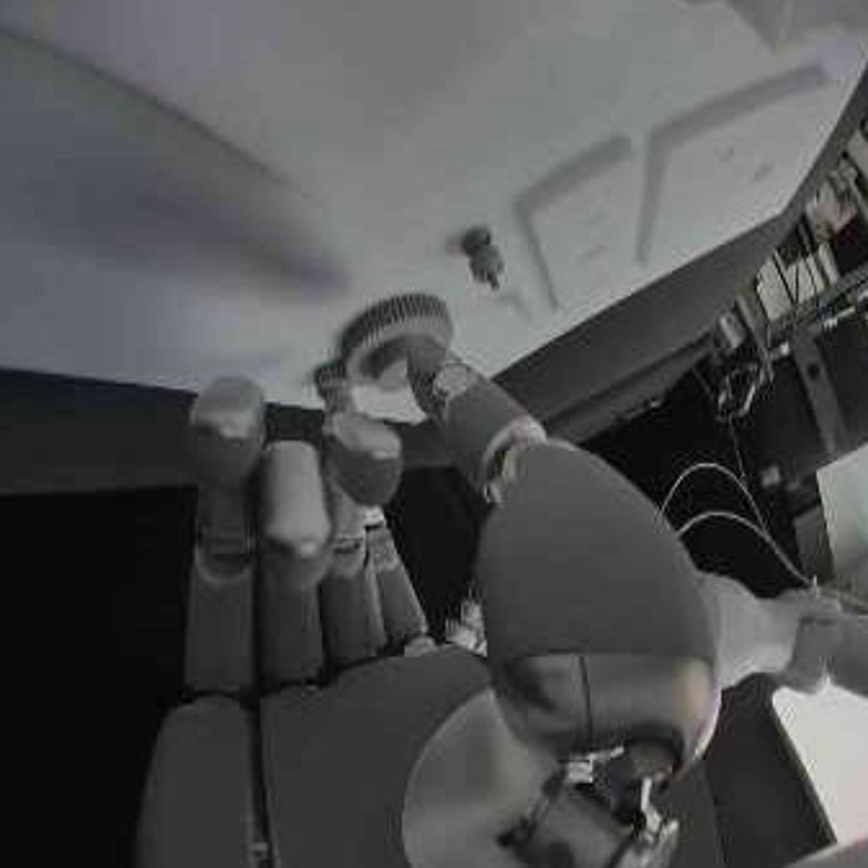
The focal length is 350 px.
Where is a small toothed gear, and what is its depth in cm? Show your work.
Location: (374, 346)
Edge pixels: (349, 378), (438, 299)
Apparent size = √((438 - 349)² + (378 - 299)²) = 119 px
Real size ≈ 5.6 cm
Distance = focal length · real size / apparent size = 350 · 5.6 / 119 = 16.5 cm
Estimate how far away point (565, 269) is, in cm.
17.2
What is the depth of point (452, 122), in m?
0.083
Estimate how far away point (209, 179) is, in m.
0.070
